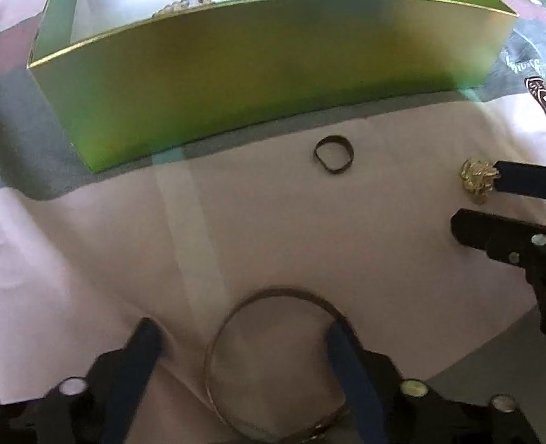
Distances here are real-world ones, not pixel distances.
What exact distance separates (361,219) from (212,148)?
78mm

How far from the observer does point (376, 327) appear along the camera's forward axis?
12.4cm

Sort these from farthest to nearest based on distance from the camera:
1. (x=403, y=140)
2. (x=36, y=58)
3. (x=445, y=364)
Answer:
(x=403, y=140) > (x=445, y=364) > (x=36, y=58)

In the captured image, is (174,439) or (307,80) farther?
(307,80)

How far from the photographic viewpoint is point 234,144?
160 mm

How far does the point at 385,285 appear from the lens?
13.2 centimetres

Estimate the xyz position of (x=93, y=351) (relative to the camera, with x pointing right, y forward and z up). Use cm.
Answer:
(-7.0, 11.0, -5.1)

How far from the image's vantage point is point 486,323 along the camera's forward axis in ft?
0.41

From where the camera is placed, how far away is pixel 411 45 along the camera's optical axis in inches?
5.88

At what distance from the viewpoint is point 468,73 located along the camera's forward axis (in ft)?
0.61

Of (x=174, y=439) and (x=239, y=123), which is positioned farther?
(x=239, y=123)

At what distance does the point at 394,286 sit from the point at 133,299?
0.11m

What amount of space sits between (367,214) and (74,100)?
0.13 metres

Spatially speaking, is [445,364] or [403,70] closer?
[445,364]

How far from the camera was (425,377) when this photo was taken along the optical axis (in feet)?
0.38

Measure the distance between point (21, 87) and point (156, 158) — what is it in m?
0.15

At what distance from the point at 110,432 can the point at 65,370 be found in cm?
6.5

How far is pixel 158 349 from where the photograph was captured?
0.11m

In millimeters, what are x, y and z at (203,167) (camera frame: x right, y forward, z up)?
(-33, 153, 26)

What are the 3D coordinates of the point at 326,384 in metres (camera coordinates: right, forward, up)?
(0.021, 0.112, -0.060)

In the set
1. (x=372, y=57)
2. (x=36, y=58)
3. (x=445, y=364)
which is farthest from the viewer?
(x=372, y=57)

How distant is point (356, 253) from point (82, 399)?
11.5 centimetres

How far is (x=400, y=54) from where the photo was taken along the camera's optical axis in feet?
0.50
